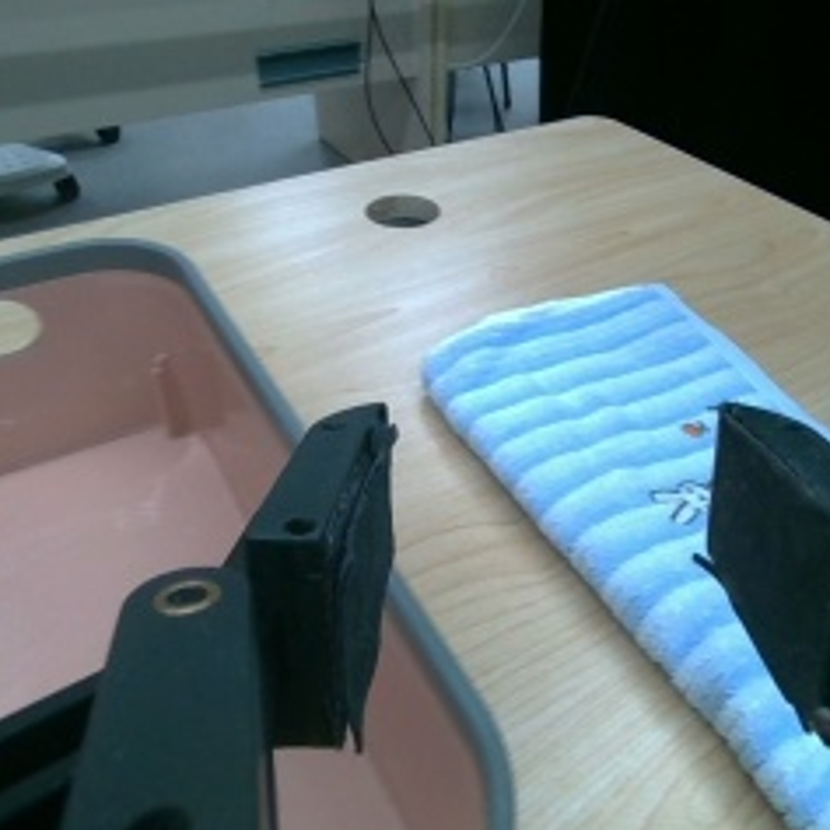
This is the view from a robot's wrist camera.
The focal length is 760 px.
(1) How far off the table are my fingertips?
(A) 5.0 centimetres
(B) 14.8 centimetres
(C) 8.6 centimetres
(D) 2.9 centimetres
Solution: (B)
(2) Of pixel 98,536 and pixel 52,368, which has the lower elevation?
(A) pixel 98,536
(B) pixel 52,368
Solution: (A)
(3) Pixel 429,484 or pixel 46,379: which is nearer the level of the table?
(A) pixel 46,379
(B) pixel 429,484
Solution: (B)
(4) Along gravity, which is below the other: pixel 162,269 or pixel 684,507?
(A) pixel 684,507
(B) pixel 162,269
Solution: (A)
